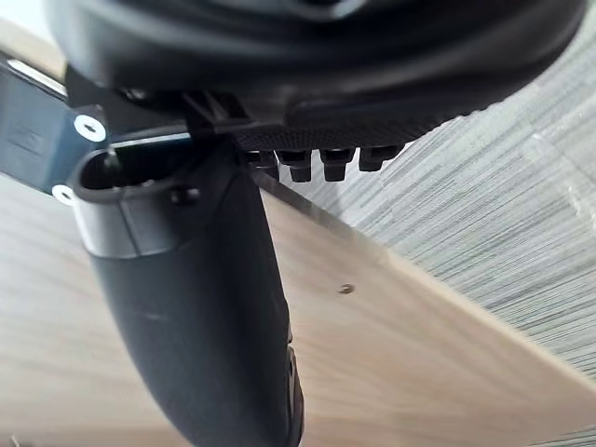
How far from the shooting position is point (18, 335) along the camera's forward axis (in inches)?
5.99

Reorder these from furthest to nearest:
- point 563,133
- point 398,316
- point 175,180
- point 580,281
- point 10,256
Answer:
point 563,133
point 580,281
point 398,316
point 10,256
point 175,180

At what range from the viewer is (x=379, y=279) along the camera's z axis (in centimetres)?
16.0

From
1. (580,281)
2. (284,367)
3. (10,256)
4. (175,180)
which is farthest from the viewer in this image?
(580,281)

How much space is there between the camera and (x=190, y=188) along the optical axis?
0.168 ft

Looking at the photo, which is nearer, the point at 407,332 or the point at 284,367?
the point at 284,367

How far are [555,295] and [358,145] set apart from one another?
28.77 inches

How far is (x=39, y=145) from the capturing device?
0.089m

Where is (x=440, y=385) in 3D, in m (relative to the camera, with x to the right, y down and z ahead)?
(0.129, 0.149, 0.266)

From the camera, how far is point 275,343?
0.073m

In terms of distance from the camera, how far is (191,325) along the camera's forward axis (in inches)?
2.20

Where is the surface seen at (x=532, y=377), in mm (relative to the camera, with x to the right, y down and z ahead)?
(225, 148, 273)

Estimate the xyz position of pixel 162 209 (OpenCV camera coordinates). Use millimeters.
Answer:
(-24, -3, 48)

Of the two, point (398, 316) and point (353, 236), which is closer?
point (353, 236)

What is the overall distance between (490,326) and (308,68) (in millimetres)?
233

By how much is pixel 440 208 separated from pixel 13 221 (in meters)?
0.968

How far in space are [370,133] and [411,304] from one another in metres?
0.144

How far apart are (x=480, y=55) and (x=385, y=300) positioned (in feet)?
0.490

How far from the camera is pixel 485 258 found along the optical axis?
0.726m

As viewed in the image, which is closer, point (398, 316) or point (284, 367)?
point (284, 367)

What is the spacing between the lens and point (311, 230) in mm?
132

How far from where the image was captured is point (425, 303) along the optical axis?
0.179 meters

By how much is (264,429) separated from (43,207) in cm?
11.6
